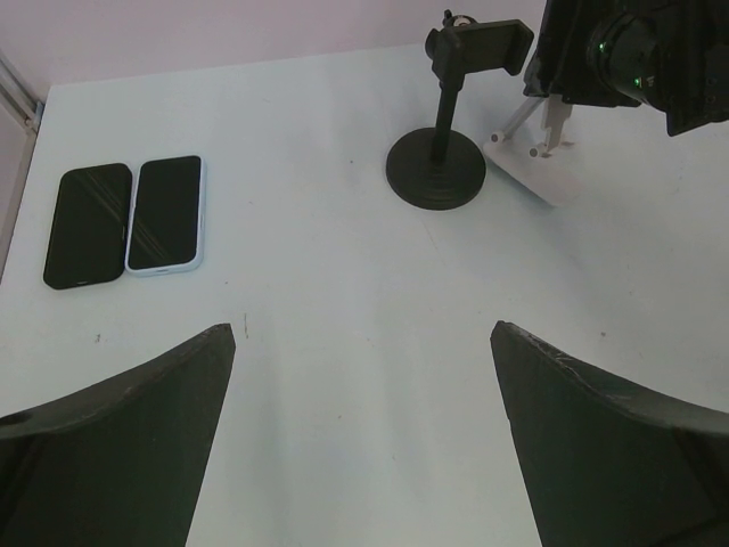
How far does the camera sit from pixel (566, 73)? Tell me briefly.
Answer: Maybe 361 mm.
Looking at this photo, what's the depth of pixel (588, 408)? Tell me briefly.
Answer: About 86 mm from the camera.
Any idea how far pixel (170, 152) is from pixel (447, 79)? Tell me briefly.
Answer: About 343 mm.
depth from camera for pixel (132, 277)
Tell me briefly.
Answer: 444 mm, roughly.
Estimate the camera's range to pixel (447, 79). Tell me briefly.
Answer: The camera is 352 mm from pixel (447, 79).
